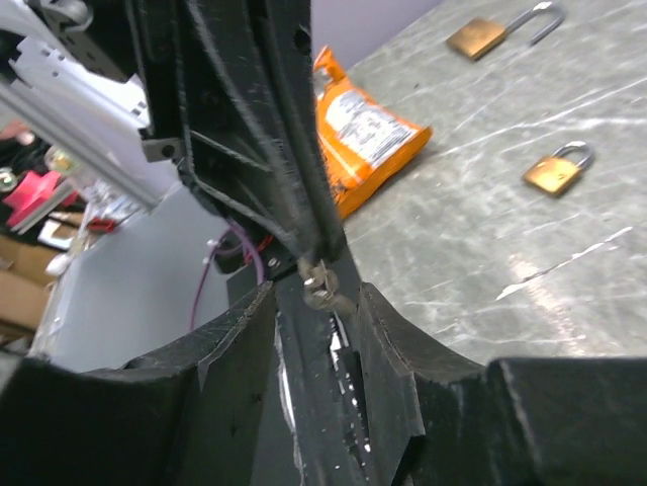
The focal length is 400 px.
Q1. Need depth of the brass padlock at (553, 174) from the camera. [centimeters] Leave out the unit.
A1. 35.1

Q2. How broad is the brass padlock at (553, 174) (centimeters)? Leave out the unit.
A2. 3.3

